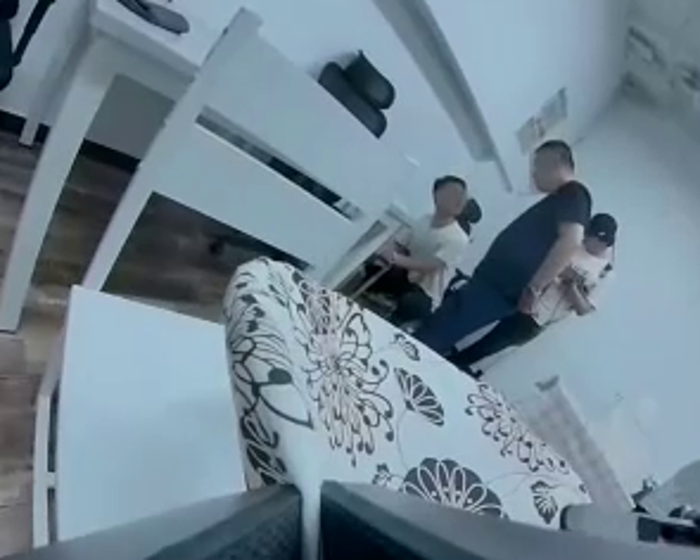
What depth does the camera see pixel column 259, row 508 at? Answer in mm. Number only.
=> 79
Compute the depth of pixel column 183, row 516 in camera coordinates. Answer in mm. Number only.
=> 72
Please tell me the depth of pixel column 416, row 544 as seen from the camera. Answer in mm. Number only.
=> 65
